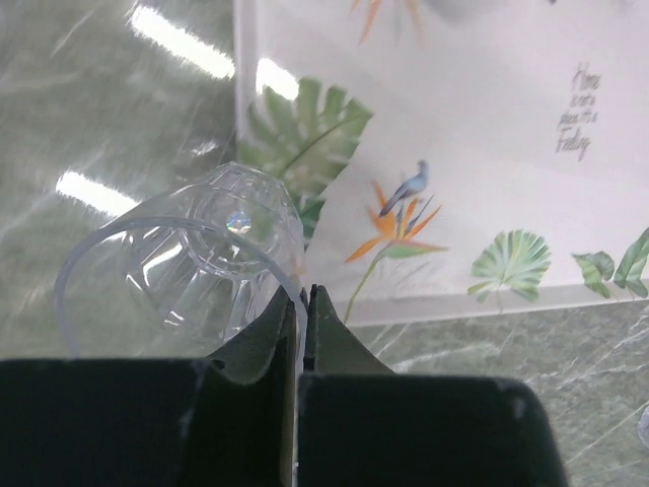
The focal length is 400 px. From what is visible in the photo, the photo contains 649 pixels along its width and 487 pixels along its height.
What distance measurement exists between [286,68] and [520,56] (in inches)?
5.94

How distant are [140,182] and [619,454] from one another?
22.08 inches

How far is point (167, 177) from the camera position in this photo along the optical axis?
0.764 ft

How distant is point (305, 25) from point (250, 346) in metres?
0.20

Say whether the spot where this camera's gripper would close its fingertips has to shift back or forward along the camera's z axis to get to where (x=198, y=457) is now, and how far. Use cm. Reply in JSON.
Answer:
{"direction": "back", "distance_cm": 11.3}

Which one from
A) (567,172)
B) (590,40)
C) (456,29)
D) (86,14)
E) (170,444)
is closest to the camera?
(170,444)

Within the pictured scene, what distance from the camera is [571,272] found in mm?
325

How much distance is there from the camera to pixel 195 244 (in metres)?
0.25

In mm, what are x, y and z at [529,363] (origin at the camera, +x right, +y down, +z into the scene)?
(189, 108, 360)

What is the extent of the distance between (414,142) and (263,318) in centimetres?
18.7

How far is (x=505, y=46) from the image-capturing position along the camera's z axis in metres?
0.25

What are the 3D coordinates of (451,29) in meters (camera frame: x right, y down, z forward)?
(0.077, -0.130, 0.236)

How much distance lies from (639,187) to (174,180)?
0.35 meters

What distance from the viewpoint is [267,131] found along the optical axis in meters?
0.23

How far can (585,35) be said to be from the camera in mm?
257

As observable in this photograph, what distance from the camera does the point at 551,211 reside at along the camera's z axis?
0.30 metres

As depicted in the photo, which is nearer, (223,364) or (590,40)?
(223,364)

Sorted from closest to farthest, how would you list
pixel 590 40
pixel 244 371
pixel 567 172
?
1. pixel 244 371
2. pixel 590 40
3. pixel 567 172

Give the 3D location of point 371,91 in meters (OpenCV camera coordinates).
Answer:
(0.029, -0.093, 0.238)

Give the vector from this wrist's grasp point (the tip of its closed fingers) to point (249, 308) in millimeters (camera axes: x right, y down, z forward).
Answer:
(-43, 24, 117)

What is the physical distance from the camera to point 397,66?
23.6cm

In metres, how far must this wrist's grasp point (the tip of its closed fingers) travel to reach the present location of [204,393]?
0.11

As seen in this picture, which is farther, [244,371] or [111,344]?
[111,344]

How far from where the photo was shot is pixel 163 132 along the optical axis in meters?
0.22

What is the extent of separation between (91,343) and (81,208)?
0.09 metres

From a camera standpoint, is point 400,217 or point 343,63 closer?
point 343,63

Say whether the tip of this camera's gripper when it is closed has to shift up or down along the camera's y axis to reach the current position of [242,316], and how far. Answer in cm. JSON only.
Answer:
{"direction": "down", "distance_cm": 3.0}
